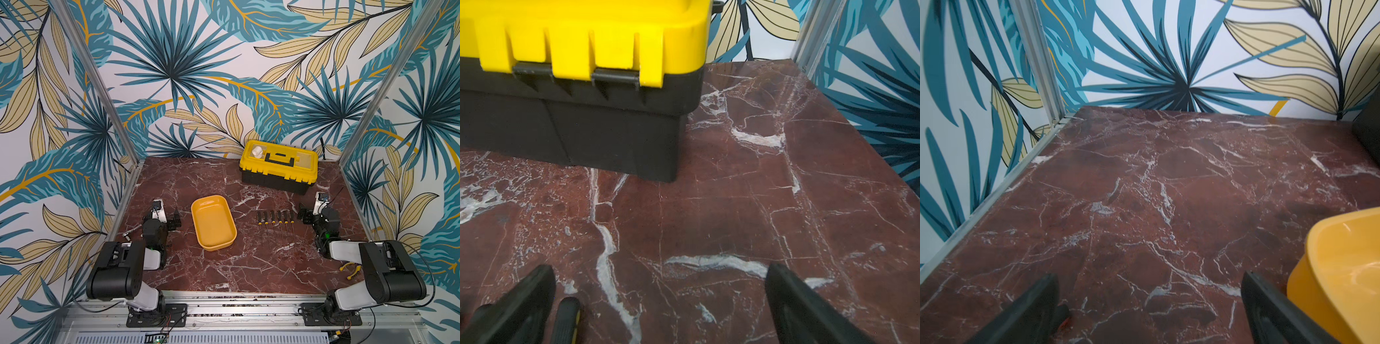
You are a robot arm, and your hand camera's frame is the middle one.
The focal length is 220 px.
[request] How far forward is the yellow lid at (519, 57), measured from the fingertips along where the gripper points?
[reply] 8.2 centimetres.
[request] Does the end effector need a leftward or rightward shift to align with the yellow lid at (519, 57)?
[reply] Left.
